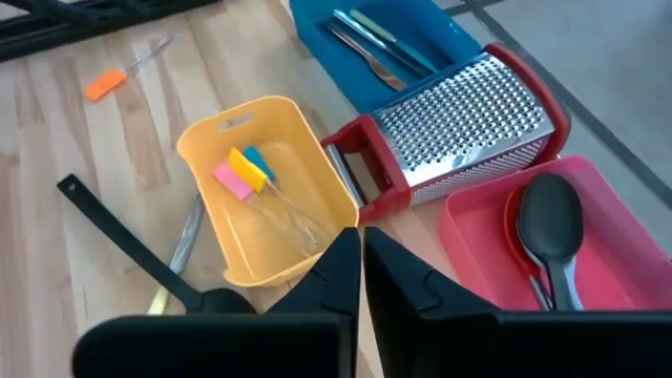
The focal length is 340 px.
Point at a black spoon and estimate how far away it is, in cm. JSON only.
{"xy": [549, 224], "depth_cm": 37.8}
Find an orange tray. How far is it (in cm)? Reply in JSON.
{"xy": [265, 260], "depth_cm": 39.4}
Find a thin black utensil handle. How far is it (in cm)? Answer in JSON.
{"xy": [74, 189], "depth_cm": 42.6}
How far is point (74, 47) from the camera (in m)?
0.553
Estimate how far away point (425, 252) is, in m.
0.403
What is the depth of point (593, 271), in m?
0.391
